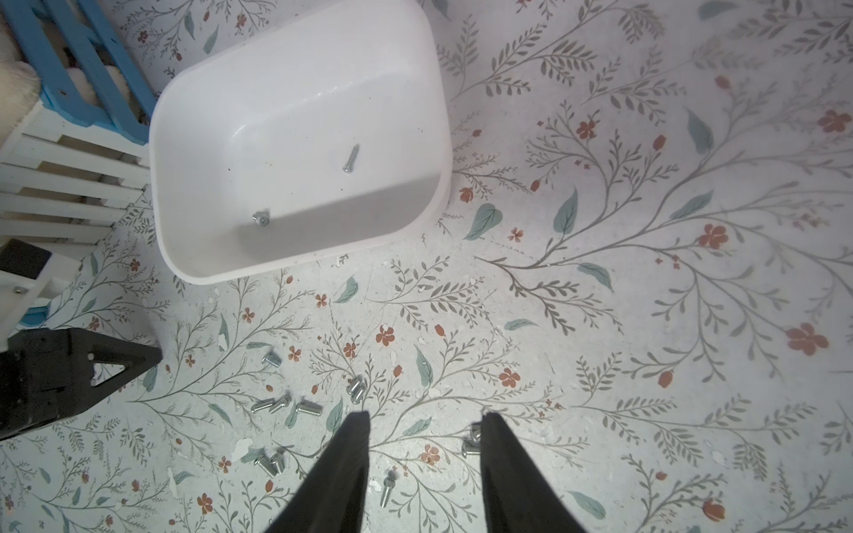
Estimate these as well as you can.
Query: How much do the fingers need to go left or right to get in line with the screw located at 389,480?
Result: 1.2 inches left, roughly.
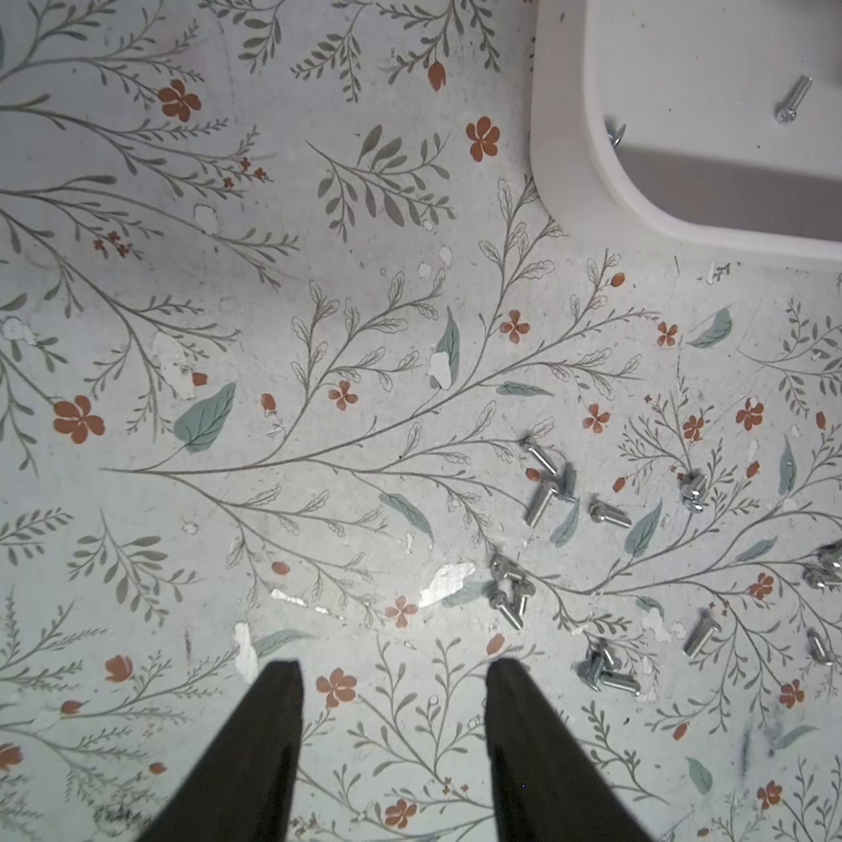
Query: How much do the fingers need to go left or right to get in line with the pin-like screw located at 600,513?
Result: 3.8 inches right, roughly.
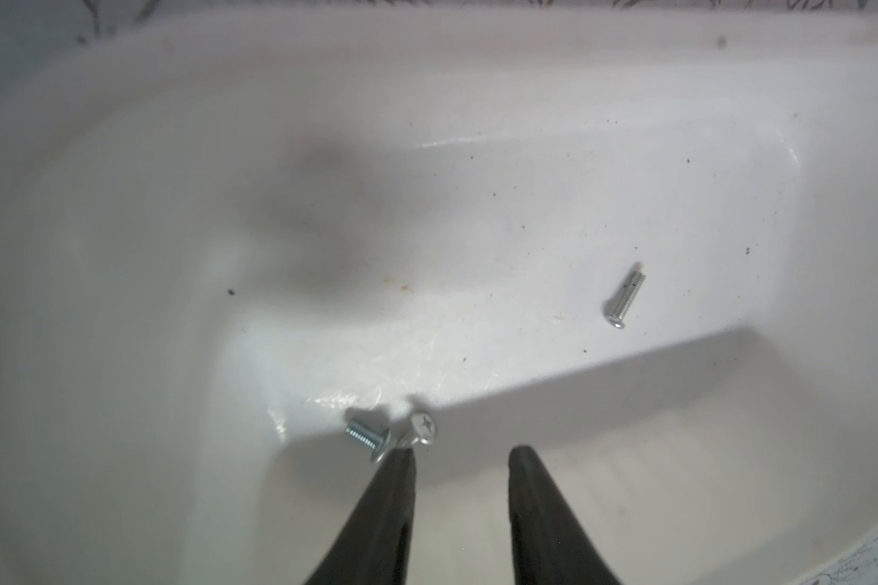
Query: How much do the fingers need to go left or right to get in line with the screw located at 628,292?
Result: 2.3 inches right, roughly.
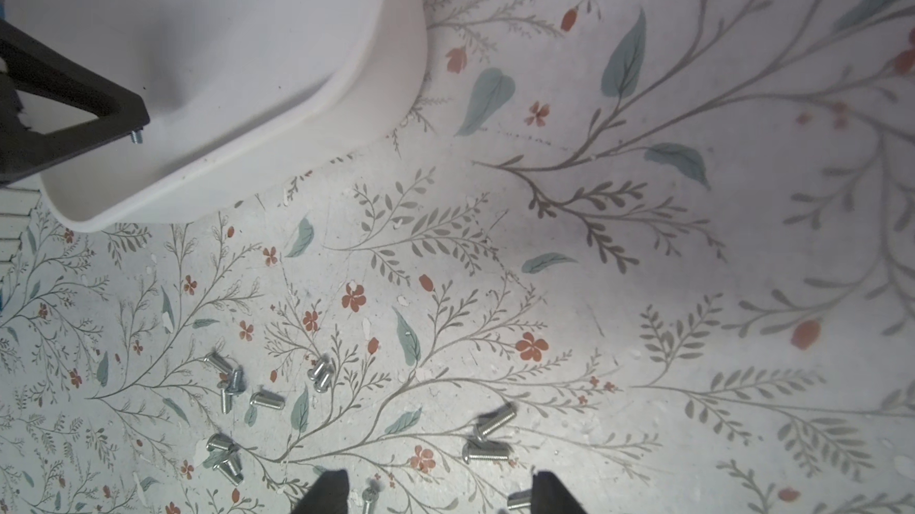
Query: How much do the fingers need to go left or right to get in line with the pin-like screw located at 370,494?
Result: 1.6 inches left, roughly.
